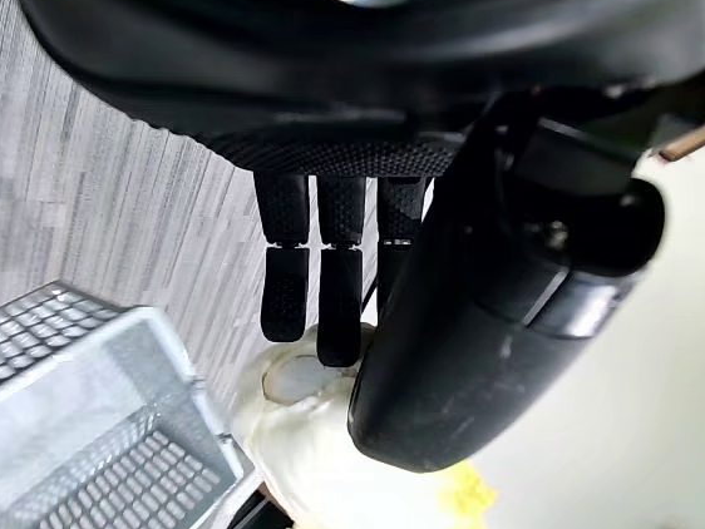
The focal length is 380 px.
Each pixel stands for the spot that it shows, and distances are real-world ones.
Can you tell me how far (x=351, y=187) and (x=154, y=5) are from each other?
0.09 metres

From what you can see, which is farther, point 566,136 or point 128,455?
point 128,455

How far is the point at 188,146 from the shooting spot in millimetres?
996

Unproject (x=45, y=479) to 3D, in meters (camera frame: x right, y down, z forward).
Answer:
(-0.441, 0.310, 0.548)

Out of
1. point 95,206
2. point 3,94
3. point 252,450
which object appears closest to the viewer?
point 252,450

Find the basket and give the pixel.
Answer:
(67,435)

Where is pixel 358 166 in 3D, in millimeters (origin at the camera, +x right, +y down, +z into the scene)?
(1, -20, 78)

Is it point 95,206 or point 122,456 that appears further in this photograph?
point 95,206

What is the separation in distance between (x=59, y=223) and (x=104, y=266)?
0.16 metres

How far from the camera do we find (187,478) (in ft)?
1.89

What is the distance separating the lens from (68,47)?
0.163 feet

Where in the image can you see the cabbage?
[355, 474]

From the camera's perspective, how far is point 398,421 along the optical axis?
7.6 centimetres

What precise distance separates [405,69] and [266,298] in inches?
4.33

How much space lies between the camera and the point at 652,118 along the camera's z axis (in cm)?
4.5

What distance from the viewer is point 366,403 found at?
85mm

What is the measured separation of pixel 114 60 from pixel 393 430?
7.8 cm

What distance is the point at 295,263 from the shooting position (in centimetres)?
14.4

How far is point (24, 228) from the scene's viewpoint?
776 mm
